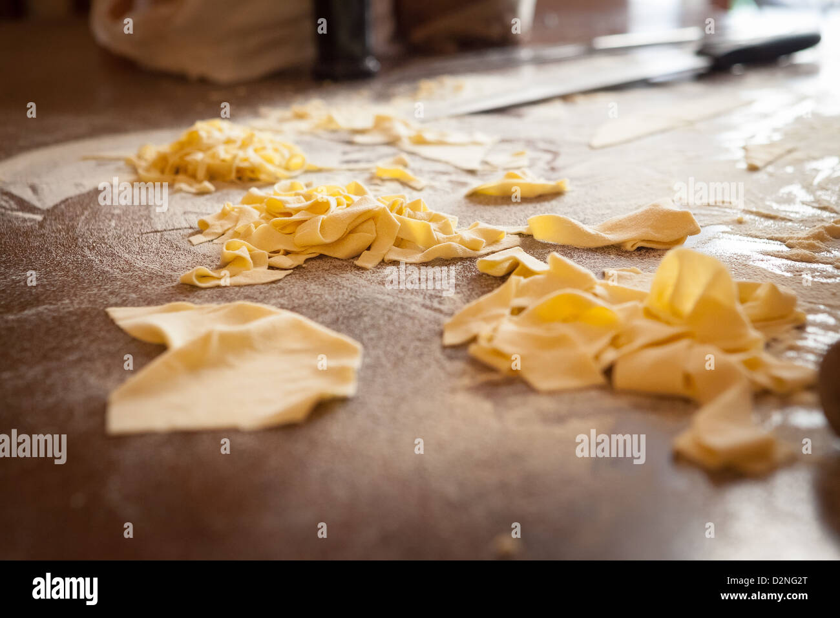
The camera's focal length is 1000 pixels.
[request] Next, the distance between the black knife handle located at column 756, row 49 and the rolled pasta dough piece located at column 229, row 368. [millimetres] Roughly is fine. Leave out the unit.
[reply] 697
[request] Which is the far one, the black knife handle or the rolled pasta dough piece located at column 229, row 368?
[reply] black knife handle
